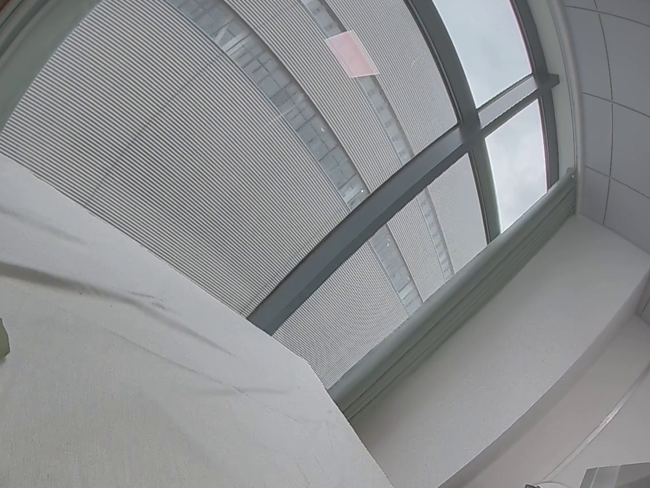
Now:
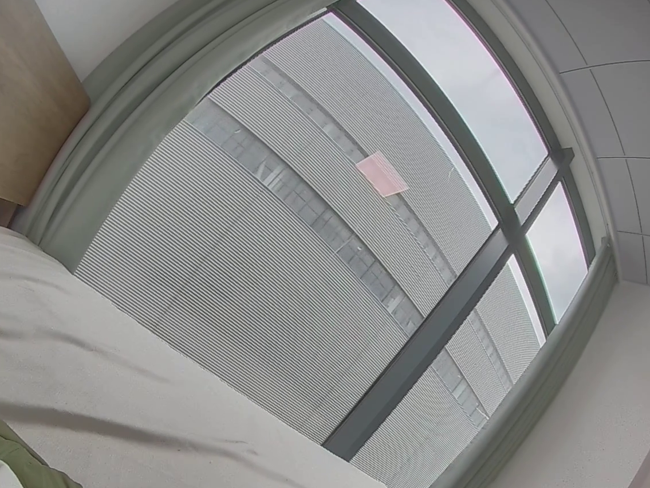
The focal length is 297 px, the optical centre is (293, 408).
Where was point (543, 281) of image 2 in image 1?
[494, 186]
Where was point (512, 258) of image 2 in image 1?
[466, 156]
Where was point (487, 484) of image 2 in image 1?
[408, 372]
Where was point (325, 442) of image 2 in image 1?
[251, 315]
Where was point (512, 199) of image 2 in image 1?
[478, 104]
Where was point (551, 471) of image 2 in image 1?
[471, 370]
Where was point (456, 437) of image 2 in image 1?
[383, 323]
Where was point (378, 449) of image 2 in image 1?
[303, 325]
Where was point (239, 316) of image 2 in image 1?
[164, 179]
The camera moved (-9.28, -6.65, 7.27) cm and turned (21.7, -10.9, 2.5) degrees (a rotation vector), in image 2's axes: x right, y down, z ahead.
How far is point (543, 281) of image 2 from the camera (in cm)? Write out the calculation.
In image 1: (494, 186)
Lens distortion: too large to triangulate
Depth by eye ≈ 150.6 cm
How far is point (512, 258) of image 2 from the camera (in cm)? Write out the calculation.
In image 1: (466, 156)
Lens distortion: too large to triangulate
Depth by eye ≈ 135.0 cm
